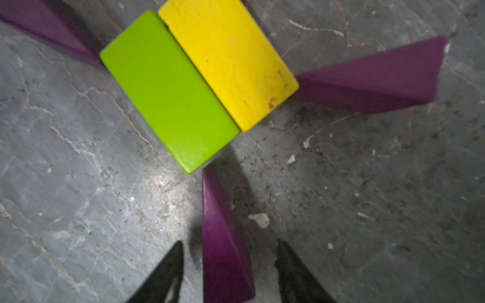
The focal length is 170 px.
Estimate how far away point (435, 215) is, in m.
0.102
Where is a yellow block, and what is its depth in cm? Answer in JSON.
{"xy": [221, 38], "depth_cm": 6.9}
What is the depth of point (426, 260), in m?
0.104
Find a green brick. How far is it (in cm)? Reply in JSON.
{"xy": [149, 64], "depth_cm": 6.9}
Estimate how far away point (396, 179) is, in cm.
10.1
